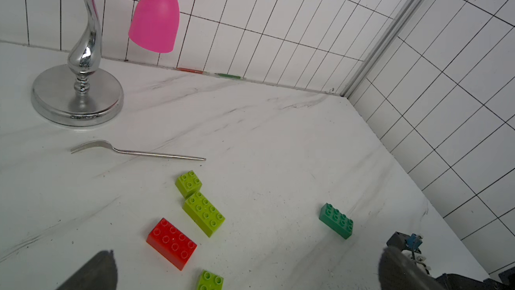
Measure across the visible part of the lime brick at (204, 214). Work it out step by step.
True span ≈ 6.4 cm
Edges: (188, 197), (217, 228)
Apparent span = √((217 − 188)² + (228 − 197)²) = 42 px
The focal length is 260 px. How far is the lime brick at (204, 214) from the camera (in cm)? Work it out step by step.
Depth = focal length × true span ÷ apparent span = 260 × 6.4 ÷ 42 = 39.6 cm
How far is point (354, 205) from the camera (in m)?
0.598
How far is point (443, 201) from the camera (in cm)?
75.0
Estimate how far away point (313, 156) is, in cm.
66.2
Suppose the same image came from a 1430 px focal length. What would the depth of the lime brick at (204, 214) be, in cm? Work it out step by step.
Depth = focal length × true span ÷ apparent span = 1430 × 6.4 ÷ 42 = 217.9 cm
